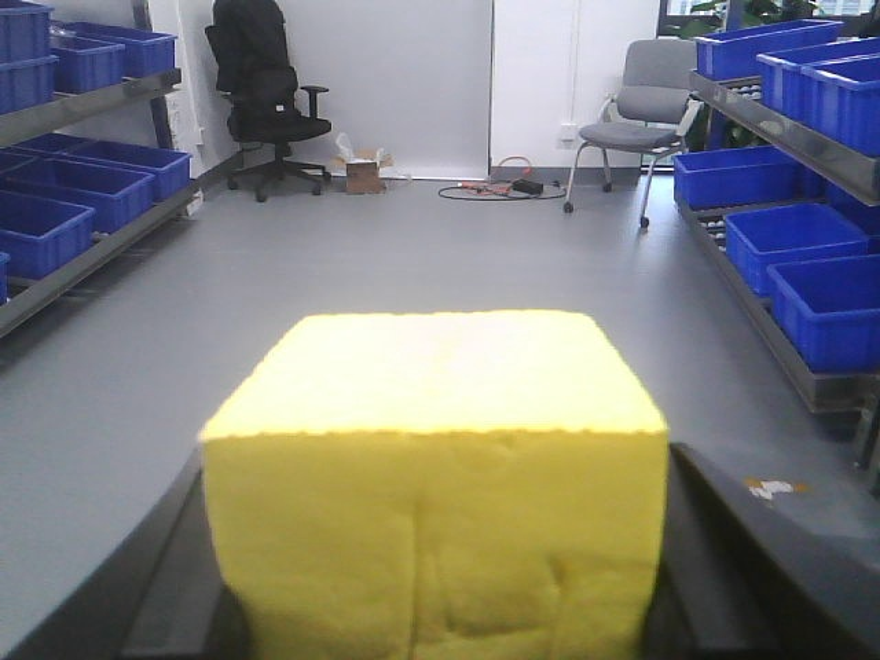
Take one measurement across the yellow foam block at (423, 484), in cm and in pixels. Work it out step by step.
Physical span ≈ 5.2 cm
Edges: (205, 484), (666, 484)
Apparent span = 666 - 205 = 461 px
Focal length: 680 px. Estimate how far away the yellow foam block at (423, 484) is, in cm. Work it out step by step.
Depth = focal length · physical span / apparent span = 680 · 5.2 / 461 = 7.7 cm
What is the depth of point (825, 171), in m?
1.734
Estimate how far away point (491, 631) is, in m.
0.083
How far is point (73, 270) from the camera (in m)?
2.436
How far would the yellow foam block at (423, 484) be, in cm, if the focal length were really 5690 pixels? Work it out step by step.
Depth = focal length · physical span / apparent span = 5690 · 5.2 / 461 = 64.2 cm
